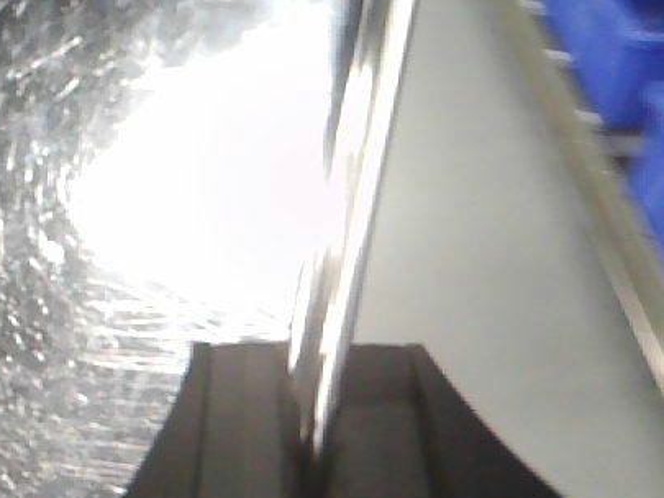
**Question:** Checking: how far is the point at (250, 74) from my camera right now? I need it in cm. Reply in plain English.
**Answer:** The point at (250, 74) is at a depth of 15.9 centimeters.

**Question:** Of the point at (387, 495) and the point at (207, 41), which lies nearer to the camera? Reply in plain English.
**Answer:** Between the point at (207, 41) and the point at (387, 495), the nearer to the camera turns out to be the point at (387, 495).

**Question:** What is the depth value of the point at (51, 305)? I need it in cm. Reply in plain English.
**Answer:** The point at (51, 305) appears at a camera distance of 16.5 centimeters.

